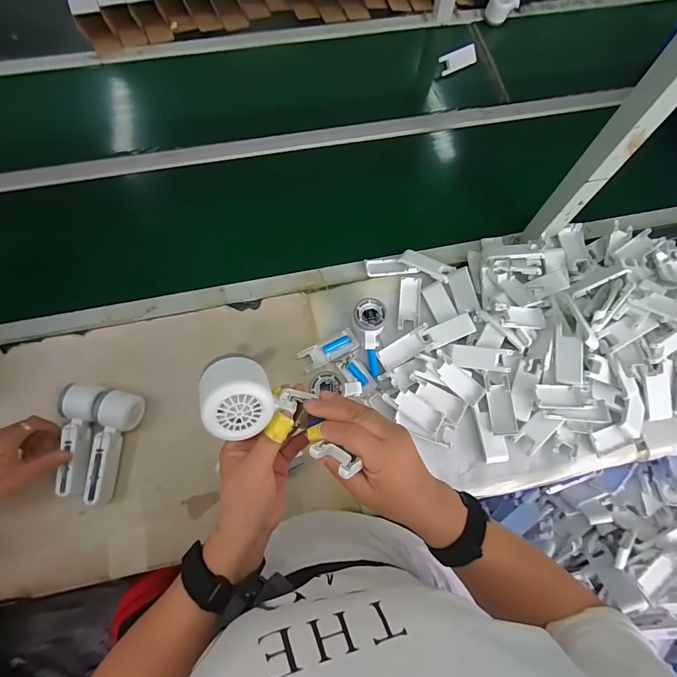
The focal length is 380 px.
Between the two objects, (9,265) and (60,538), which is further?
(9,265)

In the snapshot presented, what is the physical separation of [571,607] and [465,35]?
44.67 inches

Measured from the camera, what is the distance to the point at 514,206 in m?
0.762

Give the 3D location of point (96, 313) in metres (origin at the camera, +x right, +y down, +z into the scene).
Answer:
(-0.435, -0.046, 0.682)

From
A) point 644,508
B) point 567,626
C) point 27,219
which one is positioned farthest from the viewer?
point 27,219

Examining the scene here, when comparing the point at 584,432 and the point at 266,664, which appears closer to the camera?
the point at 266,664

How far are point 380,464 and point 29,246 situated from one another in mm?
1161

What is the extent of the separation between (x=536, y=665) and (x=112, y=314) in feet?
2.404

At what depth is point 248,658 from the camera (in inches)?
8.85

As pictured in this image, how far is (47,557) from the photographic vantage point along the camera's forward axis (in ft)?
1.847

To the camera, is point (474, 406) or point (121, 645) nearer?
point (121, 645)

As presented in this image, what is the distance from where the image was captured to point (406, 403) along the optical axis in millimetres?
626

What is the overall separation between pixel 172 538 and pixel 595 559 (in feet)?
2.234

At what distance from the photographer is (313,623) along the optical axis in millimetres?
242

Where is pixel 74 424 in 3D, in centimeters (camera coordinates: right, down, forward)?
(-40.9, 13.4, 58.7)

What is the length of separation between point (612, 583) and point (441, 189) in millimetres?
813

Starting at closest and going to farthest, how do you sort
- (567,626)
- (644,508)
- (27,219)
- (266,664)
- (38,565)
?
(266,664)
(567,626)
(38,565)
(644,508)
(27,219)

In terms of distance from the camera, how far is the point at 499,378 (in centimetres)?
63.9

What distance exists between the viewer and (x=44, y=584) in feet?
1.822

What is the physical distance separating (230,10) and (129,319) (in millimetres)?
784

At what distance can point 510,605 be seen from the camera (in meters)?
0.332

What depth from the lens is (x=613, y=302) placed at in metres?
0.611

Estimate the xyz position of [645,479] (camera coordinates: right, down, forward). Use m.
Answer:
(0.546, 0.252, 0.675)
